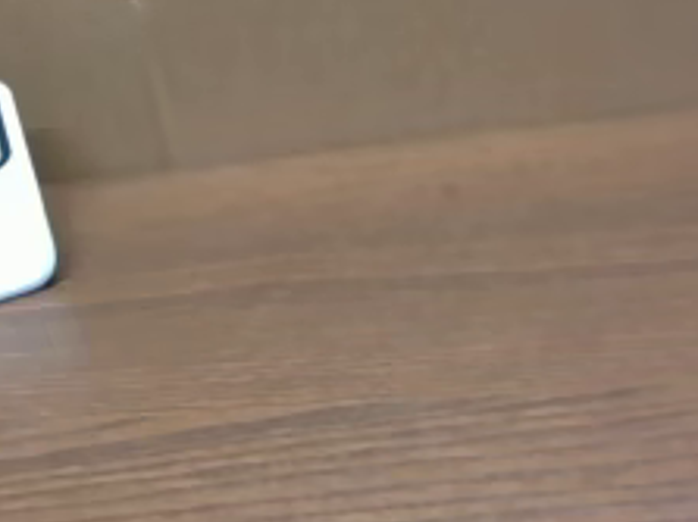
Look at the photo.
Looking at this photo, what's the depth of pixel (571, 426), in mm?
387 mm.
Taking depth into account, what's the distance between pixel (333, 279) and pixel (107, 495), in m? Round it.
0.17 m.
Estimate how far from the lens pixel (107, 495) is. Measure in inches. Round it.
15 in.
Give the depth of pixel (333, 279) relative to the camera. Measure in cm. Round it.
50 cm.
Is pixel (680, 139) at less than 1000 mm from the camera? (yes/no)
Yes.
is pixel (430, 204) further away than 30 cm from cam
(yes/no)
Yes.
